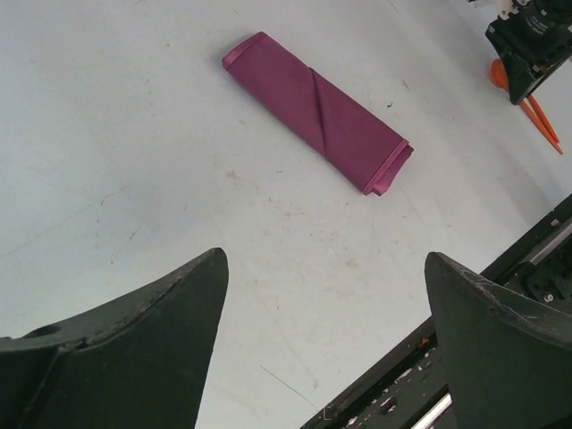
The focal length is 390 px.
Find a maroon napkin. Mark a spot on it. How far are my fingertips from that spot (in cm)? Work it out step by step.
Where the fingertips would meet: at (323, 261), depth ≈ 14.9 cm
Maroon napkin: at (334, 124), depth ≈ 47.7 cm
Forward = object depth - fingertip depth = 47.7 - 14.9 = 32.8 cm
Right of the fingertips ≈ 1.1 cm
Down from the fingertips ≈ -13.1 cm
Straight-line distance = √(forward² + right² + down²) = √(32.8² + 1.1² + (-13.1)²) = 35.3 cm
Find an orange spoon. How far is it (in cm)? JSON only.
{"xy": [539, 120], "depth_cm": 59.1}
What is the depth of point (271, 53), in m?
0.478
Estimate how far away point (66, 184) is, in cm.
39.8
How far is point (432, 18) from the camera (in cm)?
60.2
